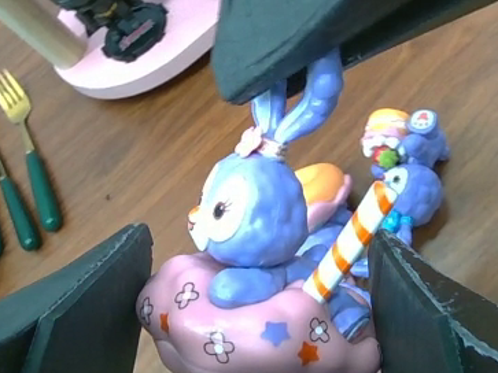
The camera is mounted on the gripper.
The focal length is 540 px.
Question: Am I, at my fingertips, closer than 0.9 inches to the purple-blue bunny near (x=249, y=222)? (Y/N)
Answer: N

